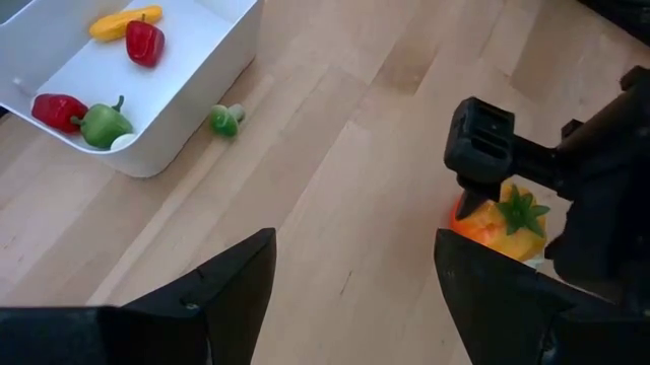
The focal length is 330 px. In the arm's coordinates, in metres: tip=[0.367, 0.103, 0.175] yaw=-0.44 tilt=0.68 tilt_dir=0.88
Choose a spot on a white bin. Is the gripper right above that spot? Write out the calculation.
White bin: pixel (55, 62)
Spot straight below the gripper: (298, 273)
Error right in the picture ≈ -0.214 m
Error up in the picture ≈ 0.170 m
Picture right, in the arm's axes = (cos(yaw), sin(yaw)) = (cos(-0.44), sin(-0.44)) = (0.905, -0.426)
Picture up, in the arm's axes = (-sin(yaw), cos(yaw)) = (0.426, 0.905)
Move = error right * picture right + error up * picture up = -0.214 * (0.905, -0.426) + 0.170 * (0.426, 0.905) = (-0.121, 0.245) m
Goal = tip + move = (0.367, 0.103) + (-0.121, 0.245) = (0.246, 0.348) m
Distance to move = sqrt((-0.121)^2 + 0.245^2) = 0.273 m
Lined up (within 0.02 m)? 0.273 >= 0.02, so no
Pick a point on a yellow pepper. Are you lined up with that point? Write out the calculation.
Yellow pepper: pixel (109, 26)
Spot straight below the gripper: (298, 273)
Error right in the picture ≈ -0.176 m
Error up in the picture ≈ 0.208 m
Picture right, in the arm's axes = (cos(yaw), sin(yaw)) = (cos(-0.44), sin(-0.44)) = (0.905, -0.426)
Picture up, in the arm's axes = (-sin(yaw), cos(yaw)) = (0.426, 0.905)
Move = error right * picture right + error up * picture up = -0.176 * (0.905, -0.426) + 0.208 * (0.426, 0.905) = (-0.071, 0.263) m
Goal = tip + move = (0.367, 0.103) + (-0.071, 0.263) = (0.296, 0.366) m
Distance to move = sqrt((-0.071)^2 + 0.263^2) = 0.272 m
Lined up (within 0.02 m)? 0.272 >= 0.02, so no
